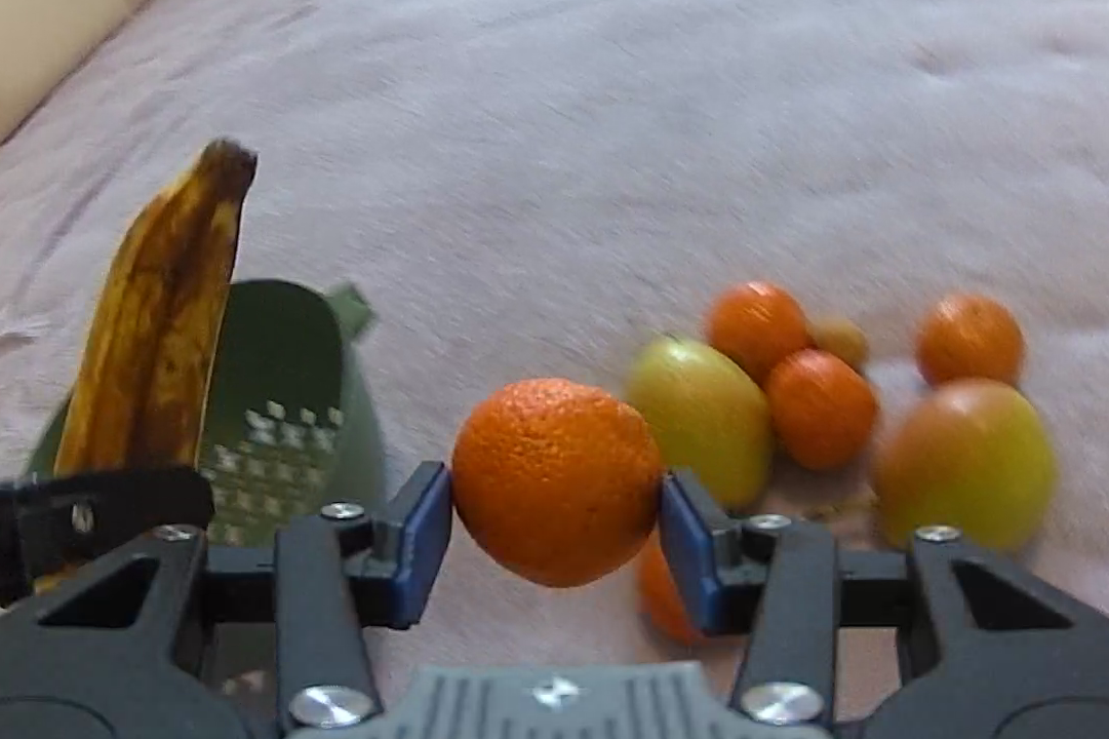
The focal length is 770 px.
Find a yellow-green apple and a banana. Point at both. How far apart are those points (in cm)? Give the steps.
Yellow-green apple: pixel (698, 416), depth ≈ 27.4 cm
Banana: pixel (160, 340), depth ≈ 16.3 cm
Offset across the image ≈ 14.7 cm
Depth offset = 27.4 - 16.3 = 11.1 cm
Total distance = √(offset across the image² + depth offset²) = √(14.7² + 11.1²) = 18.4 cm
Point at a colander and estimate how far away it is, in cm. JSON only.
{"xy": [282, 411], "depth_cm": 39.0}
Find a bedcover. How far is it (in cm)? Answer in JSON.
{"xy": [775, 22], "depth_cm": 55.5}
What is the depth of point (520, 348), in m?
0.38
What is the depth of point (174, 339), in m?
0.17
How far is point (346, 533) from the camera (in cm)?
10.0
